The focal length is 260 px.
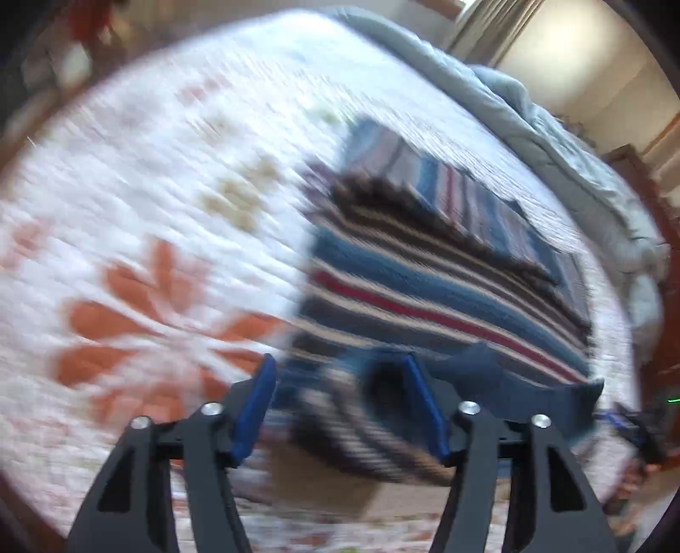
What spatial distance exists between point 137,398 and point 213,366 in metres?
0.06

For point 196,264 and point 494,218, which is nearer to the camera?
point 196,264

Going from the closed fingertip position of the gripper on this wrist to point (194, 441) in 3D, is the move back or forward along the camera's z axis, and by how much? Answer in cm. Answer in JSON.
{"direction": "back", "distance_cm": 7.5}

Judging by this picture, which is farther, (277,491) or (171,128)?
(171,128)

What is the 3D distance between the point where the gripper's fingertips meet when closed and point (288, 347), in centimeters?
5.7

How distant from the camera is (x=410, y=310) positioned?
8.35 inches

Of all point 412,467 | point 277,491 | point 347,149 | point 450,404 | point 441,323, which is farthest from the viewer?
point 347,149

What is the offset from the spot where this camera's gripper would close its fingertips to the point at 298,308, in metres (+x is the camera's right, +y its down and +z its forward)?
(-0.031, -0.020, 0.060)

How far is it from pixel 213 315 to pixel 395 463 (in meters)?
0.16

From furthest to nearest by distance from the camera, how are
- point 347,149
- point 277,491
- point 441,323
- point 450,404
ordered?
point 347,149 > point 441,323 > point 277,491 > point 450,404

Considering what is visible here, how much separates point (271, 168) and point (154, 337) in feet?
0.62

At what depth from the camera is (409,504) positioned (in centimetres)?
14.5

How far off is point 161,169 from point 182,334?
16.9cm

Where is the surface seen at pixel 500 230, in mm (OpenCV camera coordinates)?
(215, -77, 295)

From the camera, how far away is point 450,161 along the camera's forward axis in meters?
0.41

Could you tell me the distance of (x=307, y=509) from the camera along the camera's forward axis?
12.6 centimetres

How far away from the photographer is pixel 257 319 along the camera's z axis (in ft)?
0.57

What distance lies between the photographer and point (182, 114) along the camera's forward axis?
236 millimetres

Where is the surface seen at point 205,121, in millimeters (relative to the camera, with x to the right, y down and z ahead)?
(-166, -204, 240)

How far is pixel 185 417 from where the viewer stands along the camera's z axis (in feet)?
0.43

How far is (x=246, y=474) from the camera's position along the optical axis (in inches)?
4.96

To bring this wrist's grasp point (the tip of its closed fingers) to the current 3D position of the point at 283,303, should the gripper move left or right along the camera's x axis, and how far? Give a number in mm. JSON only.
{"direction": "left", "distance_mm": 41}

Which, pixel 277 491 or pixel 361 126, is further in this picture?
pixel 361 126

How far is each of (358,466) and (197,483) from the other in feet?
0.45

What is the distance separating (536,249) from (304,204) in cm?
35.4

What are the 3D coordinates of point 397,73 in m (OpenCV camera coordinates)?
(0.185, -0.690, 0.611)

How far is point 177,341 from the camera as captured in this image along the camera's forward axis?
0.15 meters
